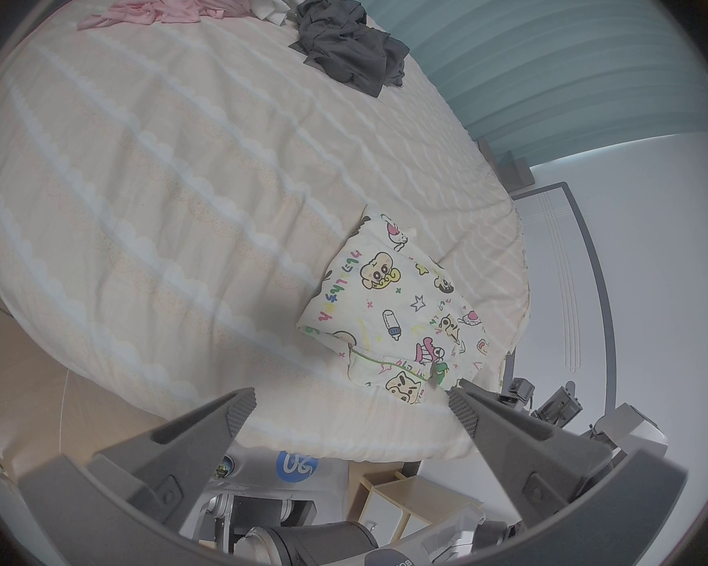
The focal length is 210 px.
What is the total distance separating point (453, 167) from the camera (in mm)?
583

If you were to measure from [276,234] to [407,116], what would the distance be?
1.701 ft

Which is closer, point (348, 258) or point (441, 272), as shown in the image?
point (348, 258)

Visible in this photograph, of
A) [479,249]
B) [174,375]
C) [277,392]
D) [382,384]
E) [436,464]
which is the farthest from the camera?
[436,464]

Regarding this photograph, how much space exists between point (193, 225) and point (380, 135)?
36.3 cm

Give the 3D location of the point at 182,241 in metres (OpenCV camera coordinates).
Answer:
(-0.143, -0.036, 0.142)

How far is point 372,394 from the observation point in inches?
9.80

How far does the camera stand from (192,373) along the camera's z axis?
0.443 ft

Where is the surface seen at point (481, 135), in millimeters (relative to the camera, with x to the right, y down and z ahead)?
(924, -1079, 1184)

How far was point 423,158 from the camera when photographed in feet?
1.472

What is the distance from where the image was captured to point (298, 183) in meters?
0.224

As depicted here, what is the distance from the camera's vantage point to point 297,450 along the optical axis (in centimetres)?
18.7

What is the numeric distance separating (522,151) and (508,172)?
245 millimetres

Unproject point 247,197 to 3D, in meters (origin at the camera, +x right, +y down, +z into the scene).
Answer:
(-0.105, -0.085, 0.185)

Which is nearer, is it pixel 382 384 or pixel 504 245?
pixel 382 384

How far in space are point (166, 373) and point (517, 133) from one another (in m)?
1.961

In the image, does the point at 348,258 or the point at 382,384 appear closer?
the point at 348,258

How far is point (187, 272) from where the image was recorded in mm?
143

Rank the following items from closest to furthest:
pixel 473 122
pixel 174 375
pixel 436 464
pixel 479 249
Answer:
1. pixel 174 375
2. pixel 479 249
3. pixel 436 464
4. pixel 473 122

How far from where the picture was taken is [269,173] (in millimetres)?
203

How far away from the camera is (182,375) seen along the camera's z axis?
13.0 cm

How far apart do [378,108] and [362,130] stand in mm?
132

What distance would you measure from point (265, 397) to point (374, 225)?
0.217 meters
